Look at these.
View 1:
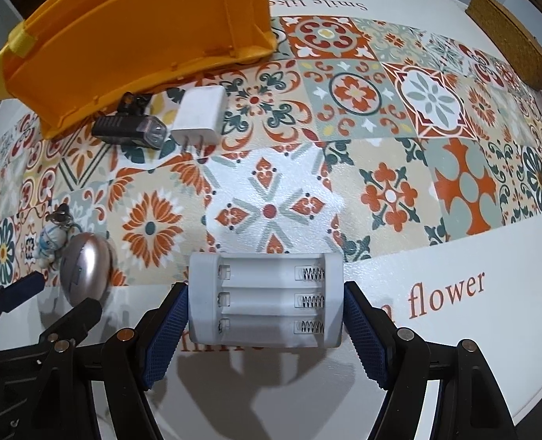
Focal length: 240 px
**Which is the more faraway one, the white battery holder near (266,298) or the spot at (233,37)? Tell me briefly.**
I think the spot at (233,37).

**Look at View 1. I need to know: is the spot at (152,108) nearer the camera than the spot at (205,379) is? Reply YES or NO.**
NO

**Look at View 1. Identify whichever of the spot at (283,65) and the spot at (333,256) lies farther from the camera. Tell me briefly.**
The farther one is the spot at (283,65).

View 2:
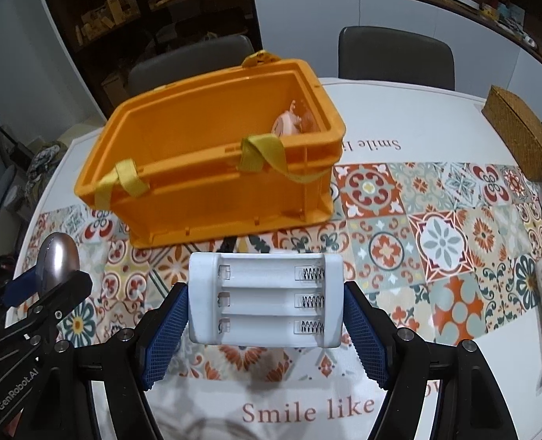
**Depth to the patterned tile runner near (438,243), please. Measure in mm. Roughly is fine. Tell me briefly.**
279 mm.

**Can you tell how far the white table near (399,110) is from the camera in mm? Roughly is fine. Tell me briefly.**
The depth is 438 mm.

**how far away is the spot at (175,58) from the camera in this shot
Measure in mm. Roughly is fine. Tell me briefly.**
Maybe 518 mm.

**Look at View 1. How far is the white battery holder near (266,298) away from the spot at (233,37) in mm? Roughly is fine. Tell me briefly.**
It comes to 201 mm.

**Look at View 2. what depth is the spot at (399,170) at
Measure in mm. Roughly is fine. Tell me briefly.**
Looks like 351 mm.

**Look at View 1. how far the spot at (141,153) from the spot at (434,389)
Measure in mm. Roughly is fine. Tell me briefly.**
Approximately 329 mm.

